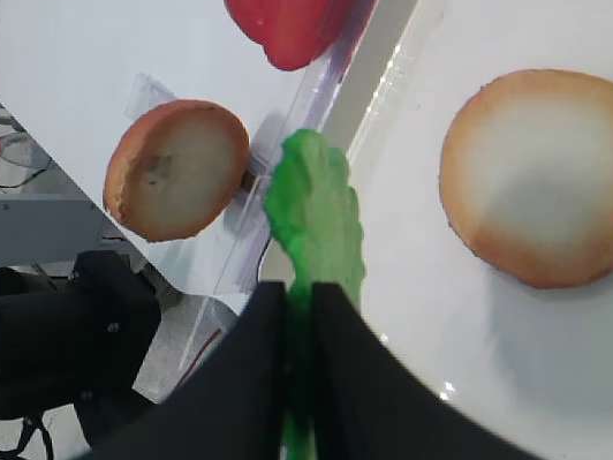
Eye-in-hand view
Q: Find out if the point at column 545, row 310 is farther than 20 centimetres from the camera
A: yes
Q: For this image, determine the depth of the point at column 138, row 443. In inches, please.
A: approx. 2.5 inches
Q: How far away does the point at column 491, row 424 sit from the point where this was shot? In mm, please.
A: approx. 289 millimetres
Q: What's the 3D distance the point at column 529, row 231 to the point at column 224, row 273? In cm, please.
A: approx. 22.0 centimetres
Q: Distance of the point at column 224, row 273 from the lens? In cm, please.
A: approx. 40.5 centimetres
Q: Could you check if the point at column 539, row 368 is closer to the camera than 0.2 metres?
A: no
